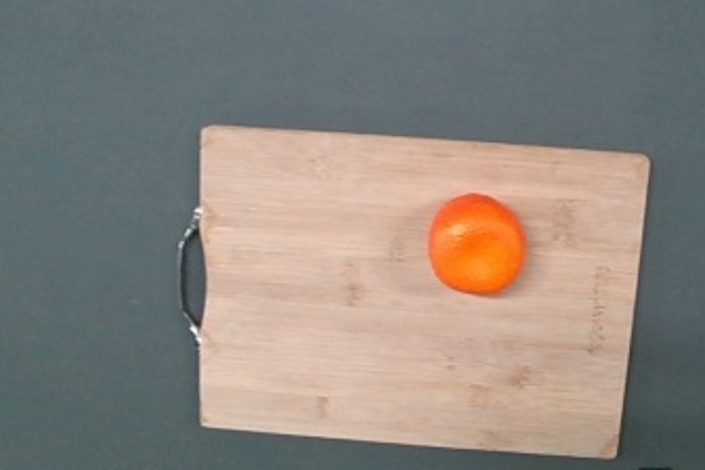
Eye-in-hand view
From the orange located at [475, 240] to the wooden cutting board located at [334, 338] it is fifteen centimetres.
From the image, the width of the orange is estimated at seven centimetres.
